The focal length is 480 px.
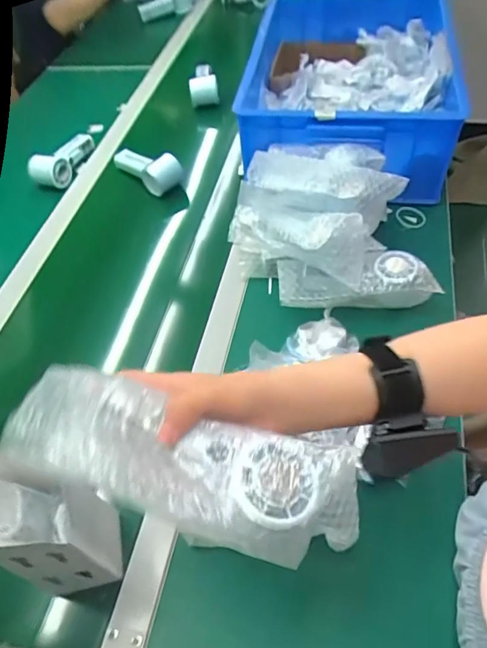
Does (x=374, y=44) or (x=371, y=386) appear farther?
(x=374, y=44)

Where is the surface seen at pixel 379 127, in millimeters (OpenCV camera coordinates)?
(199, -290, 706)

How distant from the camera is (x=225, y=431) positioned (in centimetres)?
30.8

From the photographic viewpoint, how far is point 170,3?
1.264 m

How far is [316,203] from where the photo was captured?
2.163 ft

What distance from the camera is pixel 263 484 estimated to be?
0.292 meters

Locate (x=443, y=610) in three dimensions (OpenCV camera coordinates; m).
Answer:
(0.182, 0.261, 0.437)

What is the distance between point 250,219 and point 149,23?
2.931ft

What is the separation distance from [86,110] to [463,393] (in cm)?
124.8

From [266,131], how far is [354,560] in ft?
1.879

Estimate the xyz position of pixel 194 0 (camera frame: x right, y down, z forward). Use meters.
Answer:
(-0.132, -0.870, 1.290)

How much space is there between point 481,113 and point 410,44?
119.6cm

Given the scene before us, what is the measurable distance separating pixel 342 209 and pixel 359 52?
57.0cm

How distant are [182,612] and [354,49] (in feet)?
3.491

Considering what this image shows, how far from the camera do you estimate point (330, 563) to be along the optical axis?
46.7 cm

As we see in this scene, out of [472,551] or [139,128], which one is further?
[139,128]

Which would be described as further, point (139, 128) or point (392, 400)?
point (139, 128)

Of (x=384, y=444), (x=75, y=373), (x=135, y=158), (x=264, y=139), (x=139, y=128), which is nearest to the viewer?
(x=75, y=373)

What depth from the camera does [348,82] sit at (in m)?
0.863

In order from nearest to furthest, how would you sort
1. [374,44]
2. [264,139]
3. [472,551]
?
[472,551], [264,139], [374,44]

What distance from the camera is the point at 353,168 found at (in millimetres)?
664

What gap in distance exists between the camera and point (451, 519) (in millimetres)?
558

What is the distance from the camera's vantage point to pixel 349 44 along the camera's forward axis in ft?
3.319
